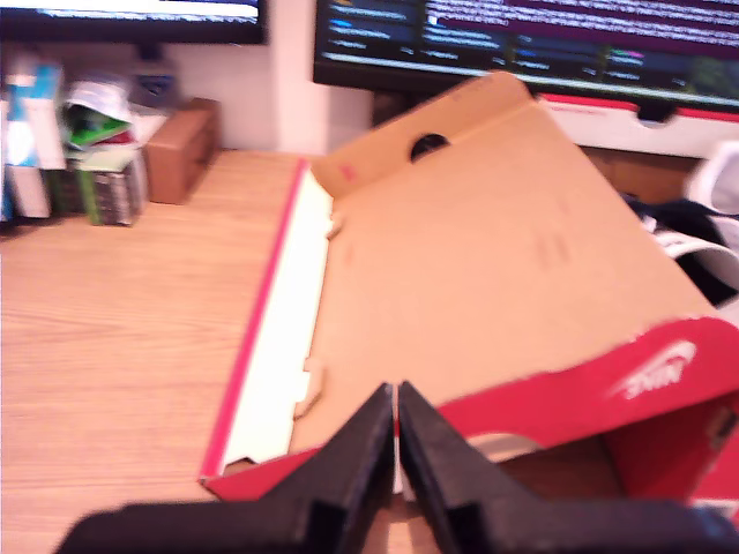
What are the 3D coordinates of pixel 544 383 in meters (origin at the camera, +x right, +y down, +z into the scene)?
(0.058, 0.034, 0.187)

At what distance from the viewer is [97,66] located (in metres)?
0.532

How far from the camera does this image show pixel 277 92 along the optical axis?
0.571 meters

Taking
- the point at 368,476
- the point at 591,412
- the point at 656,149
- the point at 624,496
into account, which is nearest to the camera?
the point at 368,476

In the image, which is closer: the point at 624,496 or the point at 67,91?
the point at 624,496

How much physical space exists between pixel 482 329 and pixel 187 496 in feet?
0.533

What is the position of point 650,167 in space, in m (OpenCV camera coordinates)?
(0.245, -0.110, 0.480)

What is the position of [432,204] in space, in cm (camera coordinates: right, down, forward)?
(3.7, -6.2, 38.9)

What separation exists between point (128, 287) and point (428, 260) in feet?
0.709

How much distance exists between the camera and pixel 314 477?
8.6 cm

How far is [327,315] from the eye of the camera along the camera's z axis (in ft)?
1.137

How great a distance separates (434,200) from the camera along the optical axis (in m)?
0.392

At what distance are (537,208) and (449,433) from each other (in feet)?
0.793

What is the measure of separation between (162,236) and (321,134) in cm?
23.9

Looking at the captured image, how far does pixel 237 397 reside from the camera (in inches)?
9.86

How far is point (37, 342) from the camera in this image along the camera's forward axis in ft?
1.060

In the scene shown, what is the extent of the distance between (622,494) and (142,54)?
56.5cm

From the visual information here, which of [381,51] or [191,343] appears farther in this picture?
[381,51]

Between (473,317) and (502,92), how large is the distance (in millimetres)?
250

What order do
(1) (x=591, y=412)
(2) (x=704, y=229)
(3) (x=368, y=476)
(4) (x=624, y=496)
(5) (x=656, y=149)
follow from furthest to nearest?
1. (5) (x=656, y=149)
2. (2) (x=704, y=229)
3. (4) (x=624, y=496)
4. (1) (x=591, y=412)
5. (3) (x=368, y=476)

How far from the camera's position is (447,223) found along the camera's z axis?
0.357m

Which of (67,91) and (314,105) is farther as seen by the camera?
(314,105)

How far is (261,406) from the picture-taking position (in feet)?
0.854
